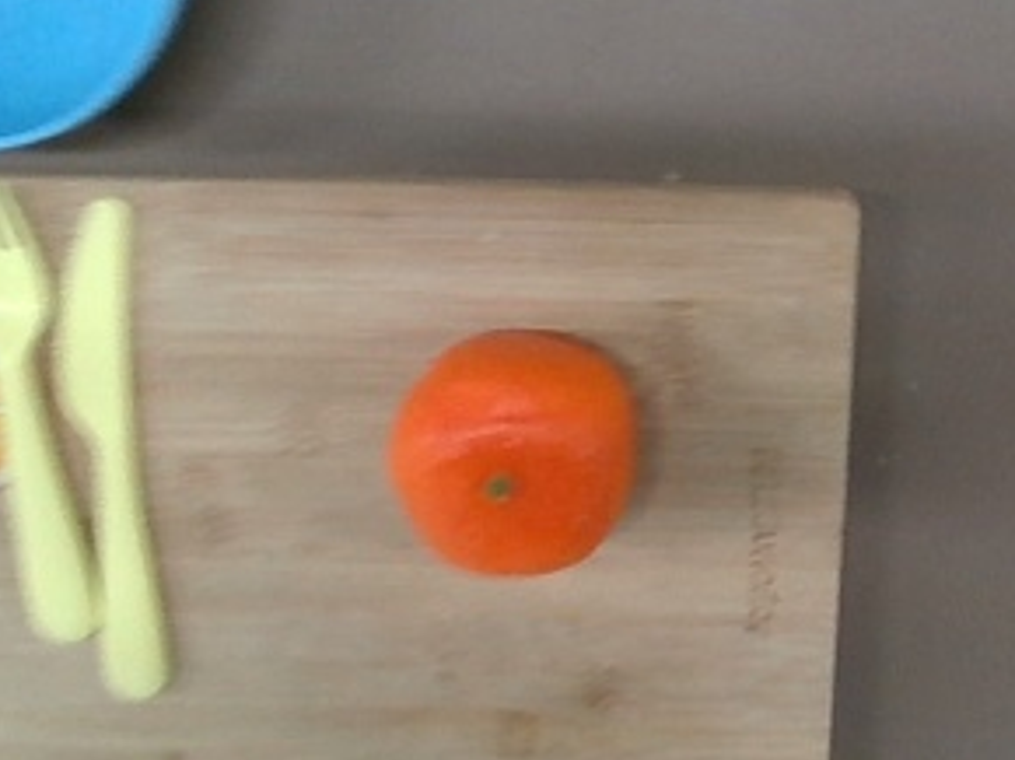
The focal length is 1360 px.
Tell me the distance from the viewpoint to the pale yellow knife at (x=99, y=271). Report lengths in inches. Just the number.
16.8
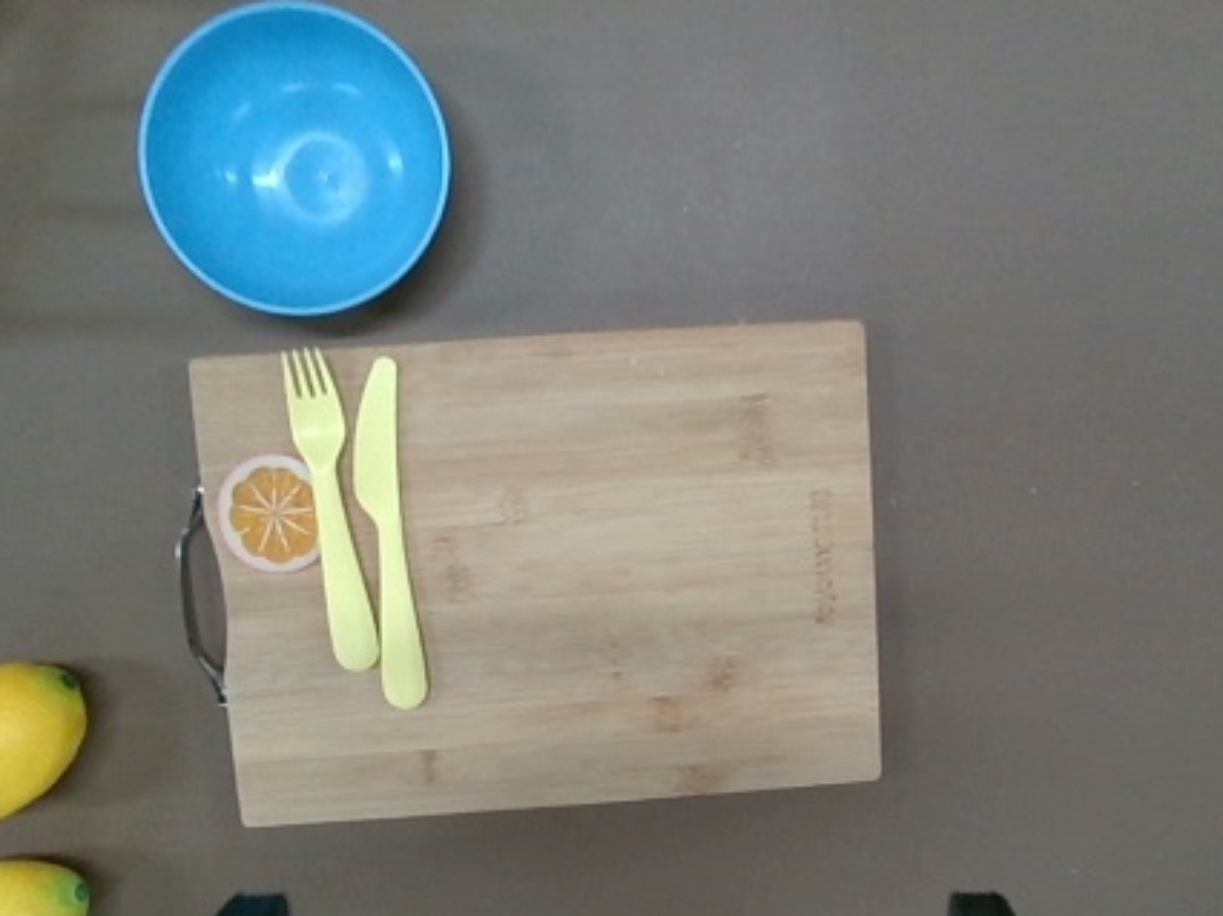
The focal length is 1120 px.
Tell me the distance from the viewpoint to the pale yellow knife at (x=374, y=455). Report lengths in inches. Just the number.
21.2
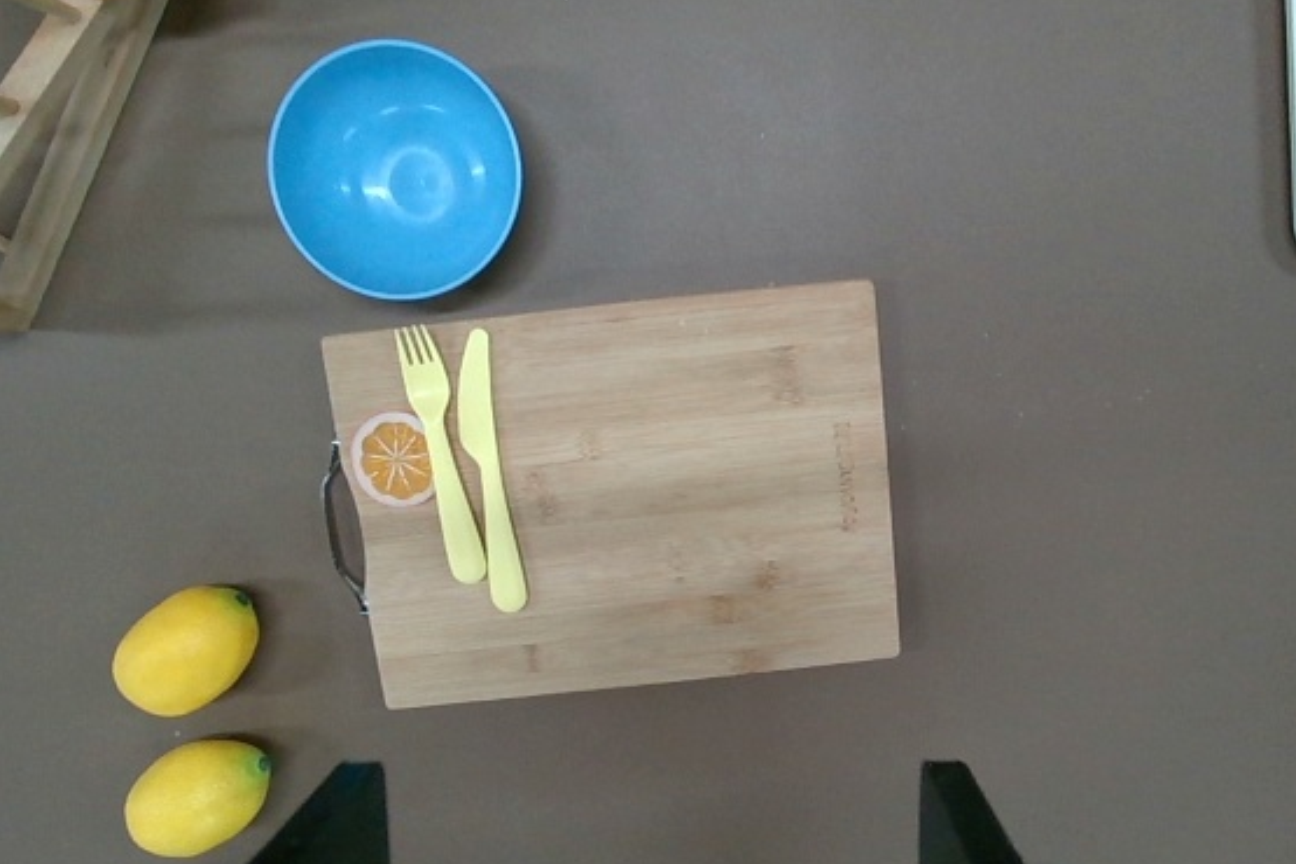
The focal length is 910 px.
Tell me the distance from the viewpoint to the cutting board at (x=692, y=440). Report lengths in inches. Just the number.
21.6
